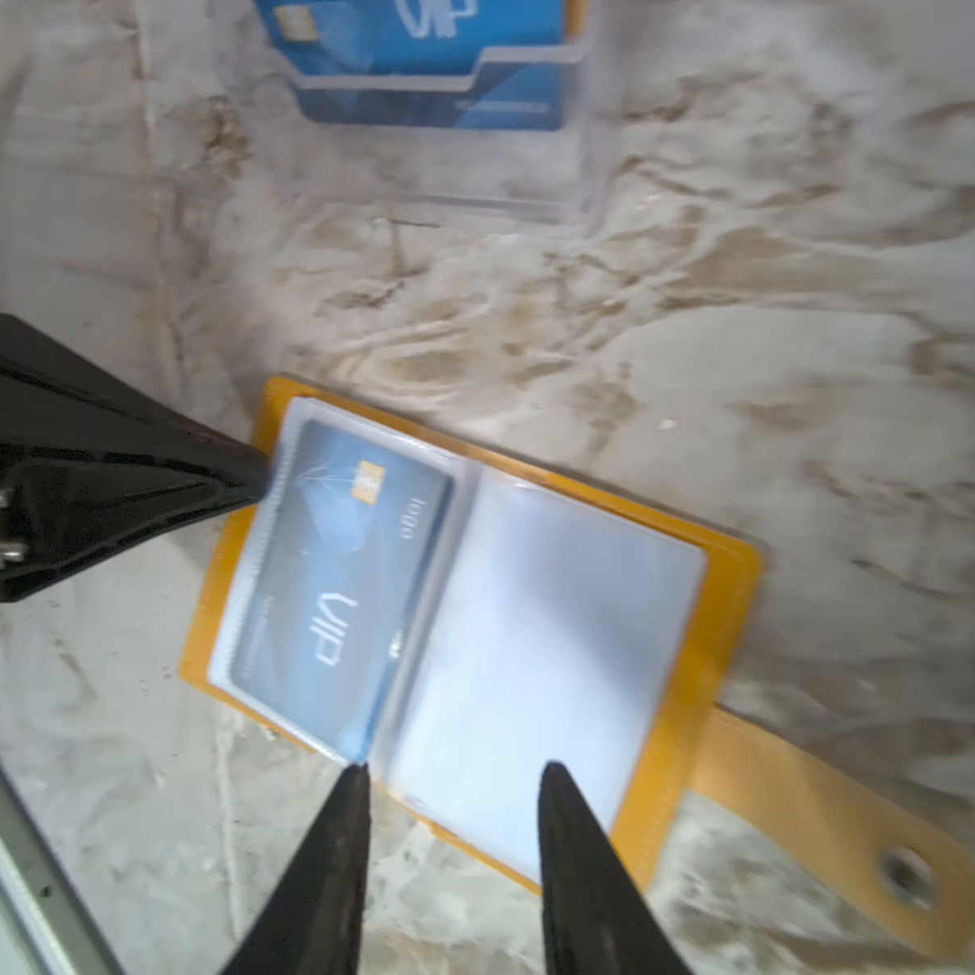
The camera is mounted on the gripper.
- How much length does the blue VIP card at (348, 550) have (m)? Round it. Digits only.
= 0.08
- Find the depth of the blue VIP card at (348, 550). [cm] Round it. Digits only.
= 17
